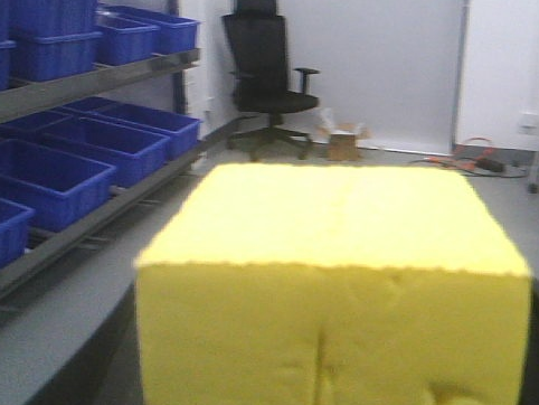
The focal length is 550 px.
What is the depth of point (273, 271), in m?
0.072
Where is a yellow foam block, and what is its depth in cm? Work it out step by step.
Location: (331, 280)
Opposite edges: (135, 304), (529, 304)
Size in pixels = 529 - 135 = 394 px
True size: about 5.2 cm
Depth = focal length * true size / size in pixels = 550 * 5.2 / 394 = 7.3 cm
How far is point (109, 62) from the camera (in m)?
2.272
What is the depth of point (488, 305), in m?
0.074
